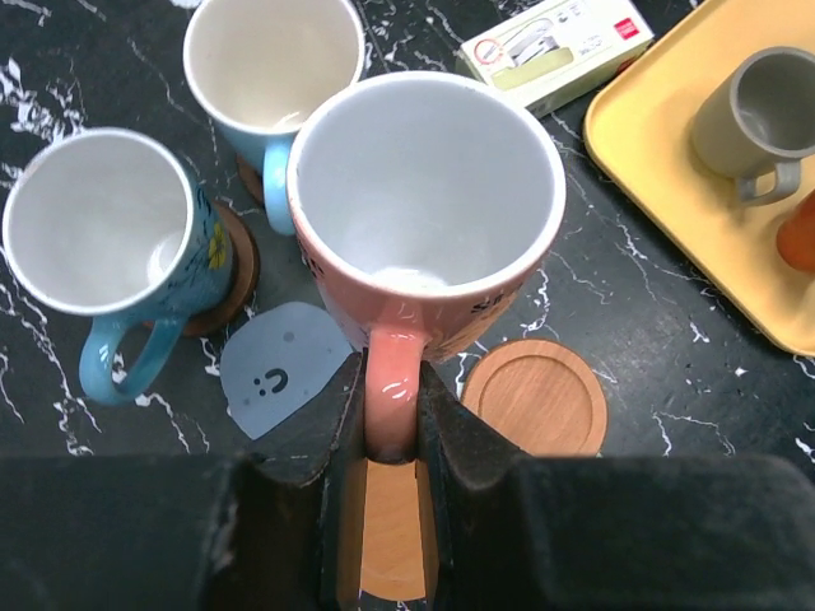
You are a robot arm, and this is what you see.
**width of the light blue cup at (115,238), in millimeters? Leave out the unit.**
79

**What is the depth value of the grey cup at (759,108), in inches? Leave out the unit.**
12.5

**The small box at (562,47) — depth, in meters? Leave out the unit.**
0.304

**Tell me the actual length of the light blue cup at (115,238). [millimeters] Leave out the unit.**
112

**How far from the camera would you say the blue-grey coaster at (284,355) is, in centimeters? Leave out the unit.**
31.0

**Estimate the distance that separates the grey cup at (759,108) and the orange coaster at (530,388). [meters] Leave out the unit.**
0.234

